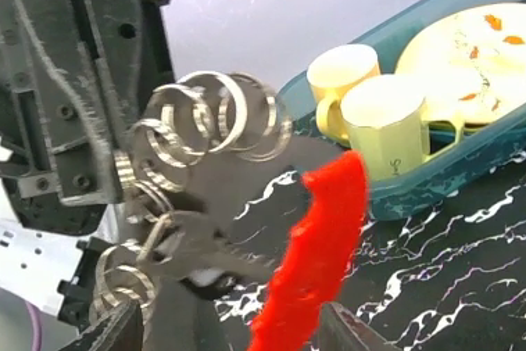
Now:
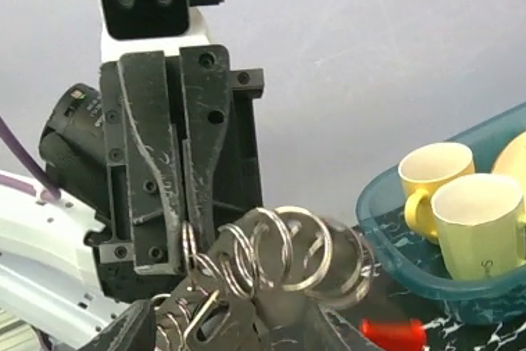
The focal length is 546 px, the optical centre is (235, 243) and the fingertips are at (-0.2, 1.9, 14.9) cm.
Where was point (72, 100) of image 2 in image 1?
out of view
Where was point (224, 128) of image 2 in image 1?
[138, 42]
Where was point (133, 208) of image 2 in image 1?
[51, 137]
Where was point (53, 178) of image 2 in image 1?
out of view
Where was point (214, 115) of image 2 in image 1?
[125, 29]
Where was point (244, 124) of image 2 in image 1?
[156, 34]
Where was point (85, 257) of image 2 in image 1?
out of view
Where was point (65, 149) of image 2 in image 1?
out of view
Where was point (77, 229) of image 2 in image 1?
out of view
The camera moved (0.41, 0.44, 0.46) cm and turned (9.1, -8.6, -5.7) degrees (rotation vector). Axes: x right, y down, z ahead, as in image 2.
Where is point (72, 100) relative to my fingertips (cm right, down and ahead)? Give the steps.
In image 1: out of view, so can't triangulate
Depth by eye ~ 32.4 cm
Right of the camera = (x - centre x) * depth / focal length = (72 - 235) * 32.4 / 546 = -9.7 cm
Down from the camera = (y - centre y) * depth / focal length = (100 - 243) * 32.4 / 546 = -8.5 cm
From the fingertips = (right, down, depth) - fingertips = (-9.7, -8.5, 32.4) - (-0.2, 1.9, 14.9) = (-9.5, -10.4, 17.5) cm
Between the fingers? no
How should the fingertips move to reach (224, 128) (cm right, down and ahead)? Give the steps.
In image 1: (138, 42)
Lens distortion: too large to triangulate
Depth by eye ~ 22.3 cm
Right of the camera = (x - centre x) * depth / focal length = (224 - 235) * 22.3 / 546 = -0.4 cm
Down from the camera = (y - centre y) * depth / focal length = (128 - 243) * 22.3 / 546 = -4.7 cm
From the fingertips = (right, down, depth) - fingertips = (-0.4, -4.7, 22.3) - (-0.2, 1.9, 14.9) = (-0.2, -6.6, 7.4) cm
Between the fingers? no
